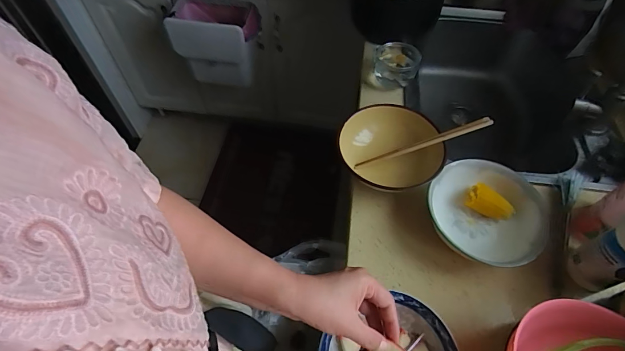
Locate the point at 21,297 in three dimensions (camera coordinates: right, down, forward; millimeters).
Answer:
(-127, 54, 151)

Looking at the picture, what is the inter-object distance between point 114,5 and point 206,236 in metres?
1.175

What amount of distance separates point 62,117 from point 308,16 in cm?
101.2

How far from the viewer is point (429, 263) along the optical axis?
54.4 centimetres

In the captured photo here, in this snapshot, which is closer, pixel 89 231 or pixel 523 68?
pixel 89 231

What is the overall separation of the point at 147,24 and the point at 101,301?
128.0 cm

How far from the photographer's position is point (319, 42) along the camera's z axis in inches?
44.91

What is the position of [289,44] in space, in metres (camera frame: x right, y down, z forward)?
(-0.078, -0.453, 1.194)

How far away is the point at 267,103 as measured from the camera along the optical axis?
139.5 centimetres

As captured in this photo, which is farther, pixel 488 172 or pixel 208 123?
pixel 208 123

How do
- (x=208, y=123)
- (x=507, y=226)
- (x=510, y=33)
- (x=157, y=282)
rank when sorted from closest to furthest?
(x=157, y=282)
(x=507, y=226)
(x=510, y=33)
(x=208, y=123)

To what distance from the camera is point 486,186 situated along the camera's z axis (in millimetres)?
553

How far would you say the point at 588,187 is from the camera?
59.4 cm

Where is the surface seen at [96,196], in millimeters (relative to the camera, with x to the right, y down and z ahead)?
(-136, 13, 218)

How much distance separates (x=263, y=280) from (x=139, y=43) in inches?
49.03

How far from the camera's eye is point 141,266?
21.5cm

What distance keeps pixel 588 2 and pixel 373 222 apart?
2.175 ft

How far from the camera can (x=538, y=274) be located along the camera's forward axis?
528mm

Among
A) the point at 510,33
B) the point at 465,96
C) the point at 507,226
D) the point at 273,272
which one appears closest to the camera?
the point at 273,272

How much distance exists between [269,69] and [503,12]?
765 millimetres

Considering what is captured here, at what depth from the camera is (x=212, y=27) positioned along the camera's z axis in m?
1.029

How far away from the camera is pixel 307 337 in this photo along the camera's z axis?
653 mm

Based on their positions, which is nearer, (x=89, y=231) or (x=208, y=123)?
(x=89, y=231)
